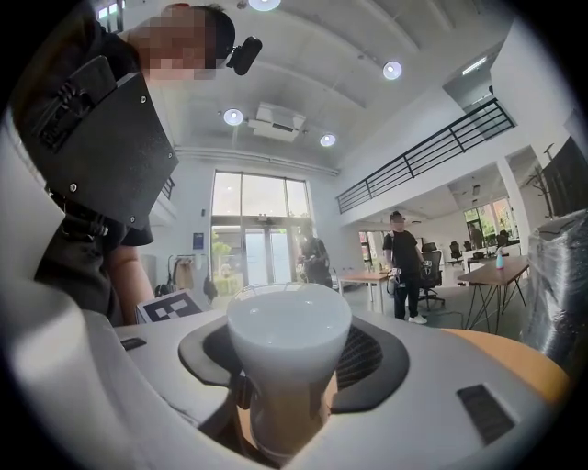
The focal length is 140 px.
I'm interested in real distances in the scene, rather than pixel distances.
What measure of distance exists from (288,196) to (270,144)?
8.614 ft

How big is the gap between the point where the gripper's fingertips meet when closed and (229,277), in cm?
536.4

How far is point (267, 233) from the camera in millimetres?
5716

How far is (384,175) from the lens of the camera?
183.18 inches

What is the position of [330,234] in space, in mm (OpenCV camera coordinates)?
(1773, 64, 6503)

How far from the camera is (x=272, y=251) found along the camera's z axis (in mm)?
5656

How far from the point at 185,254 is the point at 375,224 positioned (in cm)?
955.0

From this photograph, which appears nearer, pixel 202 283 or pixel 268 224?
pixel 202 283

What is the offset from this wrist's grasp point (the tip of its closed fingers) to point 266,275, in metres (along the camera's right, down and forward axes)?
(-1.044, 1.647, 5.211)

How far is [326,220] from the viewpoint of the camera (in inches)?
260.00

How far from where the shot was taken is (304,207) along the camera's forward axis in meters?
6.734

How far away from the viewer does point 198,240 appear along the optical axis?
13.881 ft

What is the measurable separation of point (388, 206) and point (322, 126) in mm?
4547

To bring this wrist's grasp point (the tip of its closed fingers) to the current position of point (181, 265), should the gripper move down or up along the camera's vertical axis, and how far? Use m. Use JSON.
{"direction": "down", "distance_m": 0.960}

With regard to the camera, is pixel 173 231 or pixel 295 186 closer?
pixel 173 231

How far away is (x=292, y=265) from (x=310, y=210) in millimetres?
2722

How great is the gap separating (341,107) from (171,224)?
786.2cm

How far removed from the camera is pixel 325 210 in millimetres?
6740

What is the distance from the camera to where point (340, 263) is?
6.320m

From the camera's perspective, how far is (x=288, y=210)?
6.314 meters

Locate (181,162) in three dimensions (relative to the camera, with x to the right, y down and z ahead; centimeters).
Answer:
(-454.5, -290.1, 434.6)

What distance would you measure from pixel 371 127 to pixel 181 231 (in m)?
8.611

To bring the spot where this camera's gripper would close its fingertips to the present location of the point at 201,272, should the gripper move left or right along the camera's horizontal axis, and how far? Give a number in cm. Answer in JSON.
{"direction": "left", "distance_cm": 300.1}

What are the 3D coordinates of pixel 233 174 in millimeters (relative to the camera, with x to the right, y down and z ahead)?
(-2601, -2558, 5523)
